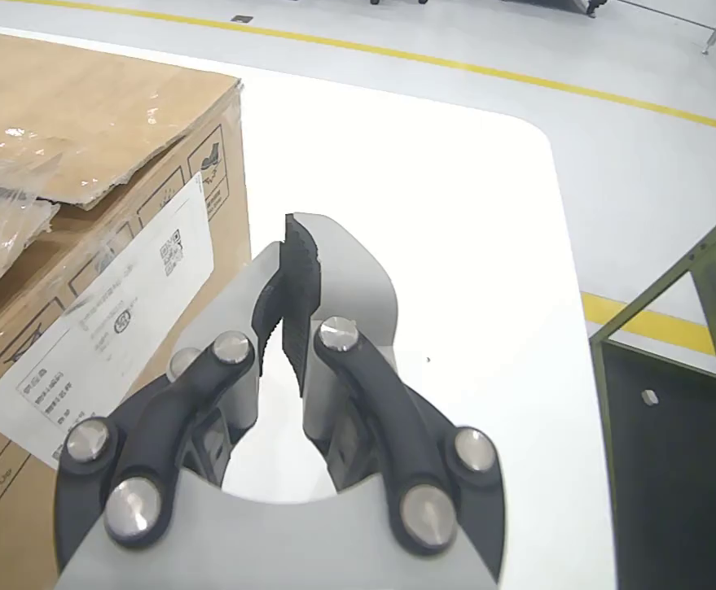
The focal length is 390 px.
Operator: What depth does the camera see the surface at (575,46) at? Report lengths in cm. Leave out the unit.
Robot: 233.7
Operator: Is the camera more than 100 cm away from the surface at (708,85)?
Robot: Yes
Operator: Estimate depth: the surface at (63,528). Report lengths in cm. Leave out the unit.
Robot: 5.6
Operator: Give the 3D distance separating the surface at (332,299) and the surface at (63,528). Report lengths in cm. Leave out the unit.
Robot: 7.1
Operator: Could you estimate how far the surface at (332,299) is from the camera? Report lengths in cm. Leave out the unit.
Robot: 10.4
